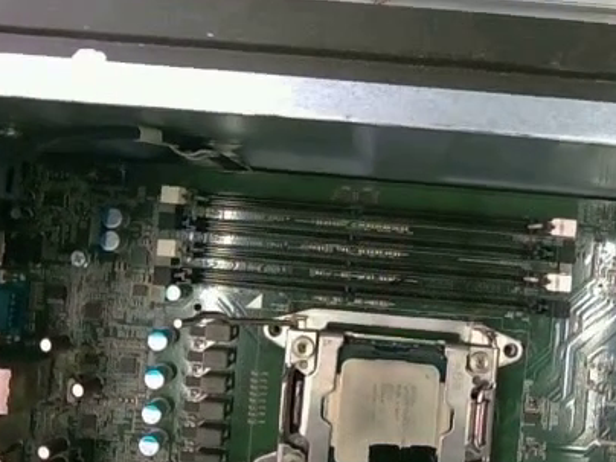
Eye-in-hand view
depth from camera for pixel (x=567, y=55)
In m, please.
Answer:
Looks like 0.090 m.
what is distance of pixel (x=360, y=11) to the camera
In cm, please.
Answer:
Around 9.3 cm.
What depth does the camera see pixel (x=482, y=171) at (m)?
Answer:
Roughly 0.200 m from the viewpoint.
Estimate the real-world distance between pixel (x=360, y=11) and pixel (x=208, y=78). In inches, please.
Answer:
roughly 1.0 in
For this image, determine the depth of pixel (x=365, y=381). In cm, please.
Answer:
About 23.2 cm from the camera.
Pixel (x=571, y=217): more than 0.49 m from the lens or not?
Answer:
no
